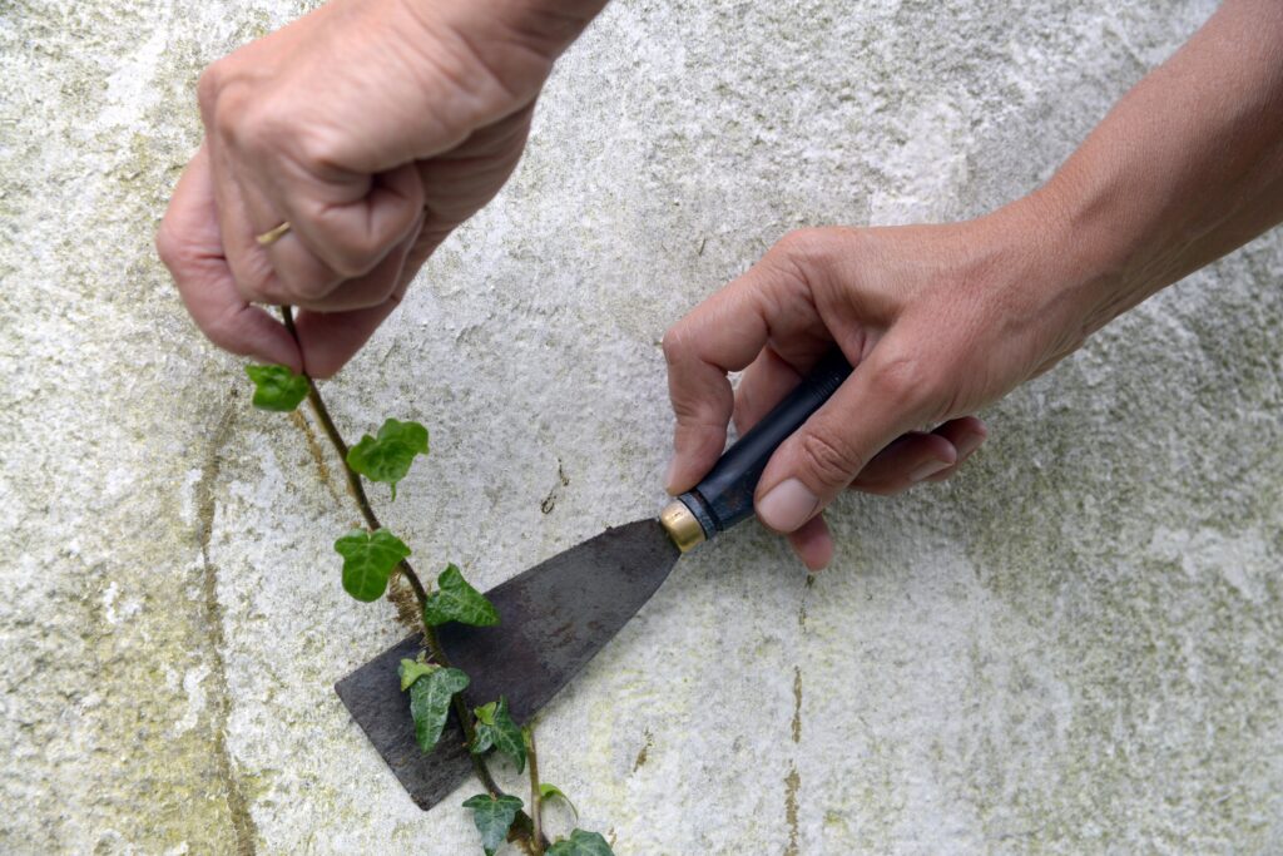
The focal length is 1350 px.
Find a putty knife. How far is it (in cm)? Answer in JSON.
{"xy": [570, 603], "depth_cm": 46.7}
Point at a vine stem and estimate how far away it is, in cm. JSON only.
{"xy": [404, 568], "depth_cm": 44.4}
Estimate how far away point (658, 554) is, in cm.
46.9
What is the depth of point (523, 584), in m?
0.47
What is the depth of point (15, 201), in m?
0.45
